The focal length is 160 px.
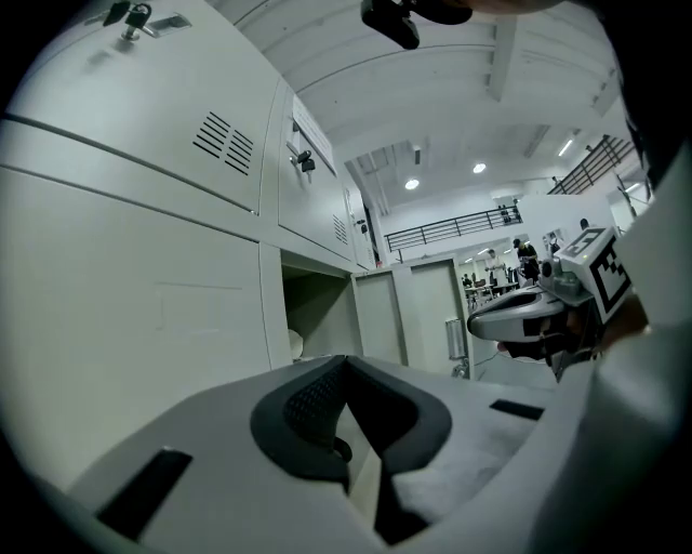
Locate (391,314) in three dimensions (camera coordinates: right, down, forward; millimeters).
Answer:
(111, 92, 373)

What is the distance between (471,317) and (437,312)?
8.15 inches

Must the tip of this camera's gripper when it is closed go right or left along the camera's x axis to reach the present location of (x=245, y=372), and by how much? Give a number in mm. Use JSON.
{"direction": "left", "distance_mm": 84}

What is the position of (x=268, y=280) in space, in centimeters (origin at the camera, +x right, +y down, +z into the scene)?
(-7.5, 0.5, 15.0)

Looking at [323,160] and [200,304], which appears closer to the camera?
[200,304]

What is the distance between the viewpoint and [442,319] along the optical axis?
34.1 cm

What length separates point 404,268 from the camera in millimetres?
366

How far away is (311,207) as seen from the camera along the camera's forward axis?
26.7 cm

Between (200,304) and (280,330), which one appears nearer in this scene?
(200,304)

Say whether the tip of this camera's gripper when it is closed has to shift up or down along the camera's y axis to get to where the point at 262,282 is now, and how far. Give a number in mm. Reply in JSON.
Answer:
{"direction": "up", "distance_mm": 47}

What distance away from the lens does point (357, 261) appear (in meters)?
0.46

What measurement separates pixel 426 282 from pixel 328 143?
0.52 meters

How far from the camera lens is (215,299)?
0.317ft

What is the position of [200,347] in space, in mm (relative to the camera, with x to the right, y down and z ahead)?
(-92, 46, 78)

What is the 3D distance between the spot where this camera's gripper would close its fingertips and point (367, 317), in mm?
287

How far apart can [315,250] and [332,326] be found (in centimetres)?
24.8

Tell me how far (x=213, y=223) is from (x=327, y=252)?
197mm

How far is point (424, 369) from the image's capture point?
1.053 ft

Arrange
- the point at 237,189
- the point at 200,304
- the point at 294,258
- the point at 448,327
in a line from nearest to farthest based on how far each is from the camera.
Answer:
the point at 200,304, the point at 237,189, the point at 294,258, the point at 448,327

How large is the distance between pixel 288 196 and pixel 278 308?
0.499 ft

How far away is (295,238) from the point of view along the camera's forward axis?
205mm

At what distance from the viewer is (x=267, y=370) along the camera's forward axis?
12.2cm

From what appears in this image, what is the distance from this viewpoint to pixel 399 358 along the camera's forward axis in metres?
0.35

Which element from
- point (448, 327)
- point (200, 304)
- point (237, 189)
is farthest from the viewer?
point (448, 327)

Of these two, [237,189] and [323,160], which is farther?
[323,160]

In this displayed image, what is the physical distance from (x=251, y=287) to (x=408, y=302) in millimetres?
323

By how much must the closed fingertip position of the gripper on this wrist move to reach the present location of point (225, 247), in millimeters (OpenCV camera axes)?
(-103, -76, 1)
